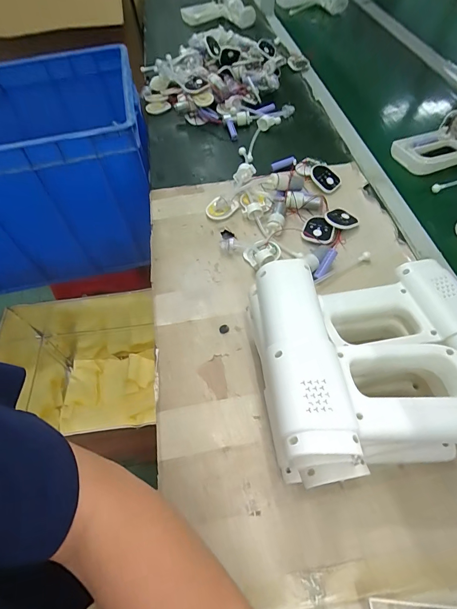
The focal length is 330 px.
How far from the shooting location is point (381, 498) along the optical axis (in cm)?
34.0

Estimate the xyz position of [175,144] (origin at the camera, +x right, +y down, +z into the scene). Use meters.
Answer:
(-0.112, -0.340, 0.711)

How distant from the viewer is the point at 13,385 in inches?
12.03

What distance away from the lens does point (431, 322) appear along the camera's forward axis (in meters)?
0.367

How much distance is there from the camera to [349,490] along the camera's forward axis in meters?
0.347

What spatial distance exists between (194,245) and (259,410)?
0.290 metres

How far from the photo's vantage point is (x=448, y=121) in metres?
0.662

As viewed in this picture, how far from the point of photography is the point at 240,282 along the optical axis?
504 millimetres

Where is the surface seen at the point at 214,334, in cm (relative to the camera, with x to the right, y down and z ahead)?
(-1.9, 4.1, 45.9)

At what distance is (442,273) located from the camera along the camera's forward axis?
0.387 meters

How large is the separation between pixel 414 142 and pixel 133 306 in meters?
0.825

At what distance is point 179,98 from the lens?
744 mm

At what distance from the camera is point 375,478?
350 millimetres

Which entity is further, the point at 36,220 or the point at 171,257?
the point at 36,220

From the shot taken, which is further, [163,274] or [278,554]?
[163,274]

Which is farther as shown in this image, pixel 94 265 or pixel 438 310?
pixel 94 265

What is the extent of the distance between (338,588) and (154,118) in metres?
0.843

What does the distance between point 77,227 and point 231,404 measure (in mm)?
606

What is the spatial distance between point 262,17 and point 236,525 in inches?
50.67

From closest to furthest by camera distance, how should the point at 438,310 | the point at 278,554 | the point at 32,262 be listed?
1. the point at 278,554
2. the point at 438,310
3. the point at 32,262

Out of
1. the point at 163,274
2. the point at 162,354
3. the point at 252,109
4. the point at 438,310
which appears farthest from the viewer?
the point at 252,109

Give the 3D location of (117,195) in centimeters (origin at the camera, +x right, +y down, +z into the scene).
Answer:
(-24.2, -23.8, 73.0)

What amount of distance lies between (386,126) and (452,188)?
3.710ft
